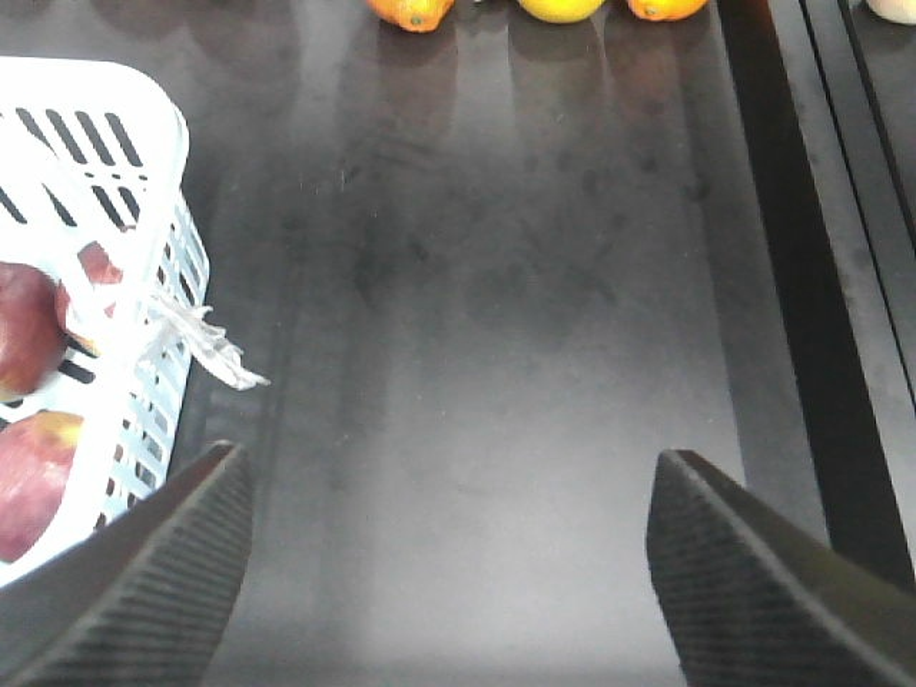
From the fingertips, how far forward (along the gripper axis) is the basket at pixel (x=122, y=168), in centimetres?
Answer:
33.9 centimetres more.
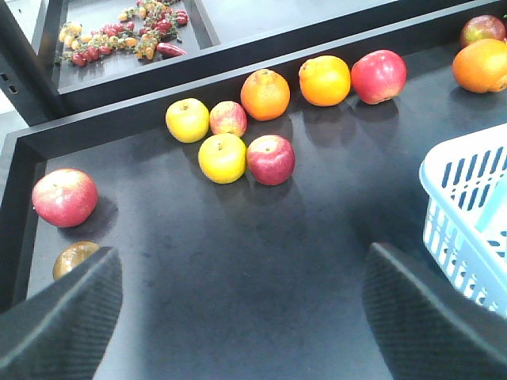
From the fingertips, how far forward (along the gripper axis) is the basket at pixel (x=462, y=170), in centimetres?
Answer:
33.0 centimetres more.
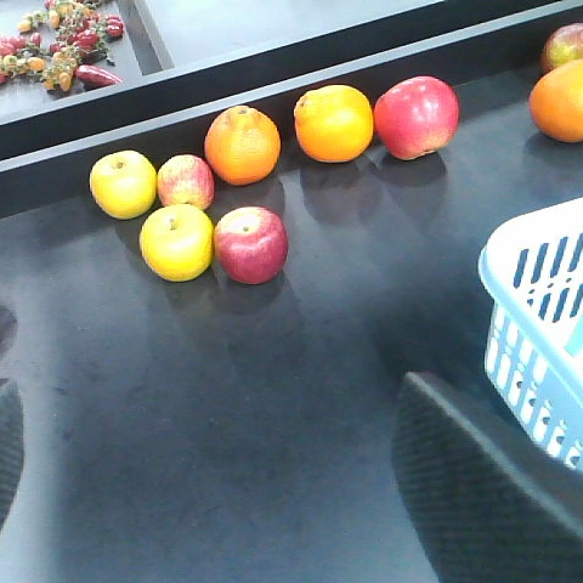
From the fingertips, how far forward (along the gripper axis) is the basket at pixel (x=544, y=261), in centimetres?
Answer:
32.5 centimetres more.
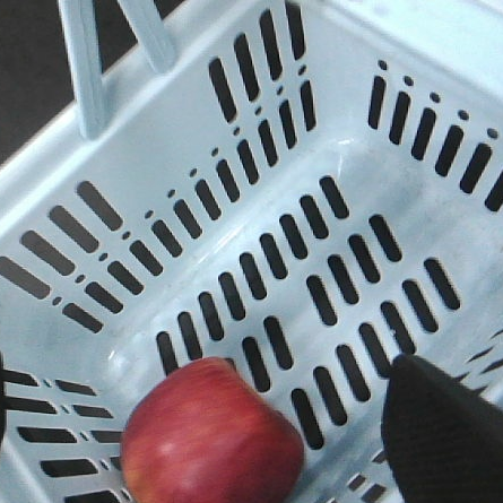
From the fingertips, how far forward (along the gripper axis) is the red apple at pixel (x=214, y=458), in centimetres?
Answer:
8.9 centimetres more.
